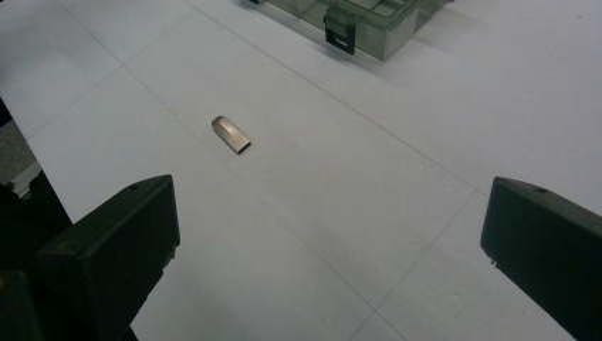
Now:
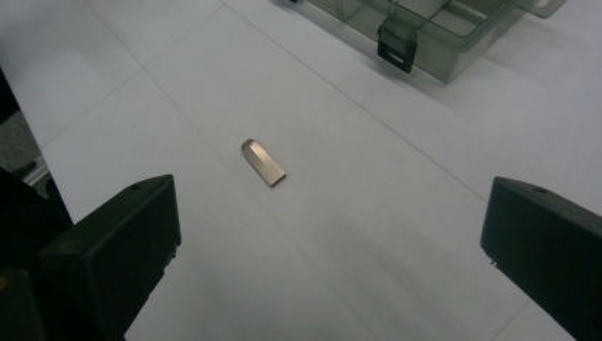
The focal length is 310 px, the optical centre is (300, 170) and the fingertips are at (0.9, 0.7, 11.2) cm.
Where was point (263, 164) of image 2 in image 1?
[231, 135]
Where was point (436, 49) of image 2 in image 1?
[370, 30]
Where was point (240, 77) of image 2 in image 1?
[210, 67]
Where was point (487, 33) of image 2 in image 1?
[409, 15]
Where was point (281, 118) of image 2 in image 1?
[246, 98]
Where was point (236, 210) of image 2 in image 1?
[208, 176]
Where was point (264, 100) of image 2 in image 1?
[231, 84]
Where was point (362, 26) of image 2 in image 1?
[313, 19]
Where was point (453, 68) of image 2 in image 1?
[385, 46]
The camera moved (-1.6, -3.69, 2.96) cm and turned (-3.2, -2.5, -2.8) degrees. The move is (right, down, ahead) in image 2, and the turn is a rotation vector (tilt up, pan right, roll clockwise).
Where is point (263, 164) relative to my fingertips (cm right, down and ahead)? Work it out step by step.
Match in image 1: (231, 135)
Lens distortion: small
With the camera's turn undone = (231, 135) rotated by (3.2, 2.5, 2.8) degrees = (247, 115)
Disparity in y = 115 - 164 = -49 px
Pixels from centre = 115 - 170 = -55 px
Depth = (focal length · move down - pixels from centre · move ahead) / disparity = (310 · (-3.69) - (-55) · 2.96) / (-49) = (-1143.9 - (-162.8)) / (-49) = -981.1 / (-49) = 20.0 cm
Right of the camera = (x - centre x) · depth / focal length = (263 - 300) · 20.0 / 310 = -2.4 cm
Down from the camera = (y - centre y) · depth / focal length = (164 - 170) · 20.0 / 310 = -0.4 cm
From the fingertips = (right, down, depth) - fingertips = (-2.4, -0.4, 20.0) - (0.9, 0.7, 11.2) = (-3.3, -1.1, 8.8) cm
Would the fingertips close on that exact spot? no
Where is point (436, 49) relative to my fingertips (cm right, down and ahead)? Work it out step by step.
Match in image 1: (370, 30)
Lens distortion: small
With the camera's turn undone = (370, 30) rotated by (3.2, 2.5, 2.8) degrees = (394, 11)
Disparity in x = 394 - 436 = -42 px
Pixels from centre = 394 - 300 = 94 px
Depth = (focal length · move right - pixels from centre · move ahead) / disparity = (310 · (-1.6) - 94 · 2.96) / (-42) = (-496 - 278.24) / (-42) = -774.24 / (-42) = 18.4 cm
Right of the camera ≈ 8.2 cm
Down from the camera ≈ -7.3 cm
From the fingertips = (right, down, depth) - fingertips = (8.2, -7.3, 18.4) - (0.9, 0.7, 11.2) = (7.3, -8.0, 7.2) cm
Would the fingertips close on that exact spot? no
